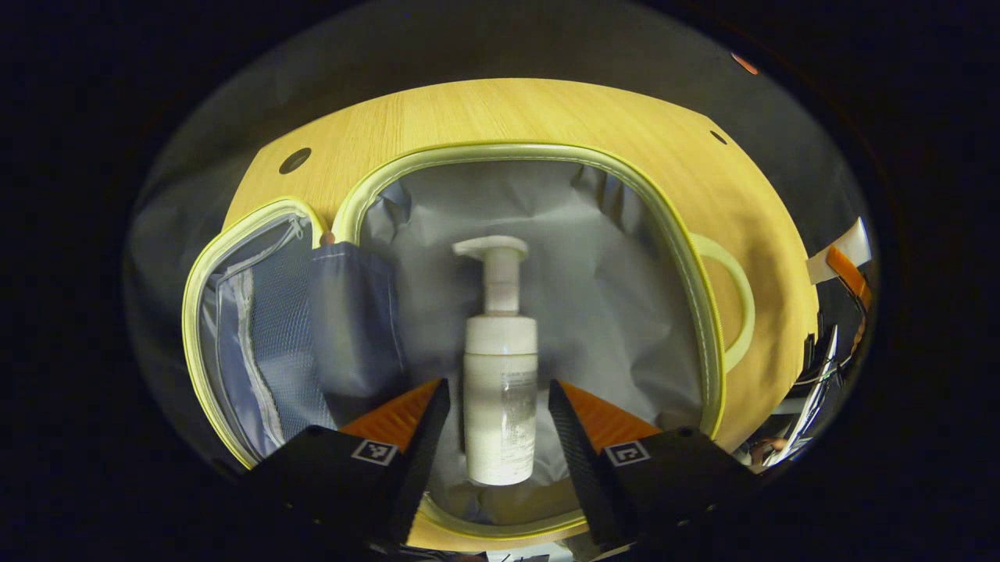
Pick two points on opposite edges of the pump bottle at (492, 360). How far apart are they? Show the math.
True size ≈ 4.3 cm
Endpoints: (463, 362), (538, 358)
Apparent size = √((538 - 463)² + (362 - 358)²) = 75 px
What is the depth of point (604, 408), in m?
0.104
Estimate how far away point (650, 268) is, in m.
0.164
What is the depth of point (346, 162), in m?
0.236
